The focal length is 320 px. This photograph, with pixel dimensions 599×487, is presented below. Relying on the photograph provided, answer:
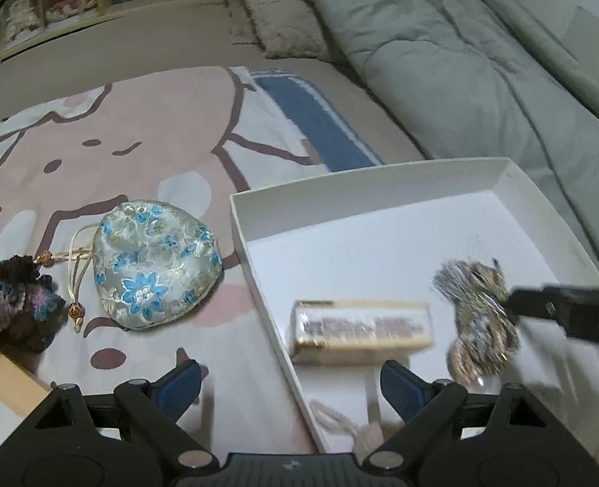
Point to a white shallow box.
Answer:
(243,215)

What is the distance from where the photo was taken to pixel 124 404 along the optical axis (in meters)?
0.073

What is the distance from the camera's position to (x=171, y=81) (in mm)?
367

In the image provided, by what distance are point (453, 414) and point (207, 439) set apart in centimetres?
14.1

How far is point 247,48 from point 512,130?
0.495 meters

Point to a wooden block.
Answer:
(9, 385)

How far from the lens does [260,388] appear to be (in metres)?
0.176

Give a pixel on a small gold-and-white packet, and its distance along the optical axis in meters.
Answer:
(360, 328), 0.148 meters

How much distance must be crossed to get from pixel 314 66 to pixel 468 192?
15.25 inches

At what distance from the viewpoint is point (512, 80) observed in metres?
0.343

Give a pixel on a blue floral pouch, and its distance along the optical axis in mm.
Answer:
[155,263], 191 mm

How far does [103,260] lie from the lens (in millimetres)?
188

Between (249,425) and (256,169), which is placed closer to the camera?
(249,425)

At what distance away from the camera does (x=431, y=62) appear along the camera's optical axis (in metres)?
0.386

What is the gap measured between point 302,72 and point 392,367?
52.3cm

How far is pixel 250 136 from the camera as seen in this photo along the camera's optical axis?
0.309 m

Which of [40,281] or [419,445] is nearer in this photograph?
[419,445]

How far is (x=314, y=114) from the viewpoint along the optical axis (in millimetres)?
365

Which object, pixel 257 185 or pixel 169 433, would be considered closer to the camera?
pixel 169 433

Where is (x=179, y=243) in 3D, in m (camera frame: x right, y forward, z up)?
(-0.078, 0.203, 0.002)

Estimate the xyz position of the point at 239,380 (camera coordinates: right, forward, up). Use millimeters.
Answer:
(-36, 179, -81)

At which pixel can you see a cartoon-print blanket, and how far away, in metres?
[74,154], 0.275 metres
